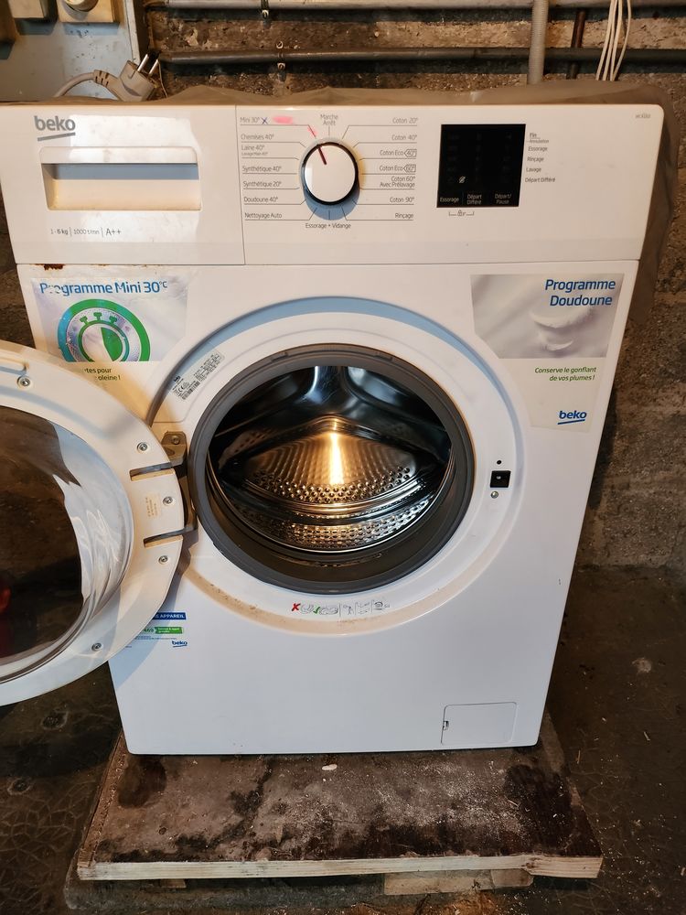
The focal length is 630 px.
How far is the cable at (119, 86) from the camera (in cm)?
67.7
